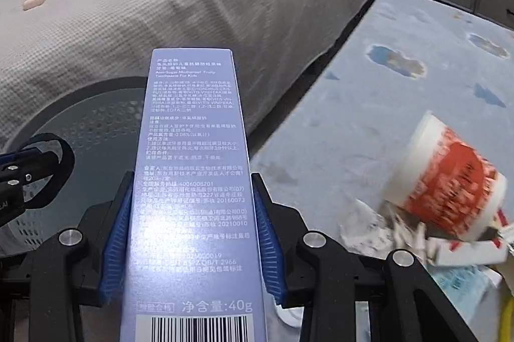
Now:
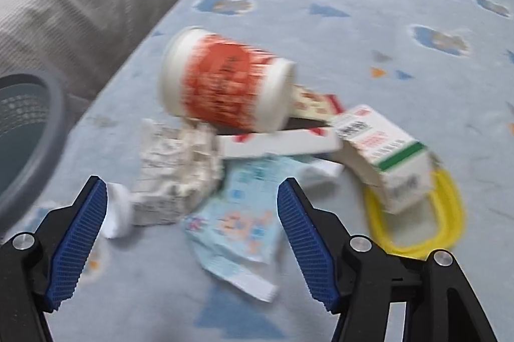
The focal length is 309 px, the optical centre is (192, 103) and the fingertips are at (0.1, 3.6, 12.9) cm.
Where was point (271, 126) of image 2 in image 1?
[473, 236]
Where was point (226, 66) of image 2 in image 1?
[464, 173]
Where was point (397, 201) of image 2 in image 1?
out of view
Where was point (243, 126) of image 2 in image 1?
[454, 233]
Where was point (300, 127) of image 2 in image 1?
[489, 239]
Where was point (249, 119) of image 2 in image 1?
[463, 228]
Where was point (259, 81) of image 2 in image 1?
[487, 196]
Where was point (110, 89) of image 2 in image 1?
[284, 132]
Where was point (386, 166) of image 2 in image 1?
out of view
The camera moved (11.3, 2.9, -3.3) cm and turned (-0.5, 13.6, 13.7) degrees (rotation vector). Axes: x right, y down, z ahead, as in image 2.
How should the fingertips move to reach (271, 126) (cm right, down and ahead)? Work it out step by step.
Same point in image 1: (473, 236)
Lens distortion: too large to triangulate
Depth ~ 19.3 cm
Right of the camera = (x - centre x) * depth / focal length = (271 - 192) * 19.3 / 309 = 4.9 cm
Down from the camera = (y - centre y) * depth / focal length = (126 - 103) * 19.3 / 309 = 1.4 cm
From the fingertips = (right, down, depth) - fingertips = (4.9, 1.4, 19.3) - (0.1, 3.6, 12.9) = (4.8, -2.2, 6.4) cm
Between the fingers? no
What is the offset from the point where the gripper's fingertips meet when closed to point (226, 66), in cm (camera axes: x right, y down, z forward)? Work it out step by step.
Same point in image 1: (464, 173)
Lens distortion: too large to triangulate
Depth ~ 19.7 cm
Right of the camera = (x - centre x) * depth / focal length = (226 - 192) * 19.7 / 309 = 2.2 cm
Down from the camera = (y - centre y) * depth / focal length = (66 - 103) * 19.7 / 309 = -2.4 cm
From the fingertips = (right, down, depth) - fingertips = (2.2, -2.4, 19.7) - (0.1, 3.6, 12.9) = (2.1, -6.0, 6.8) cm
Between the fingers? no
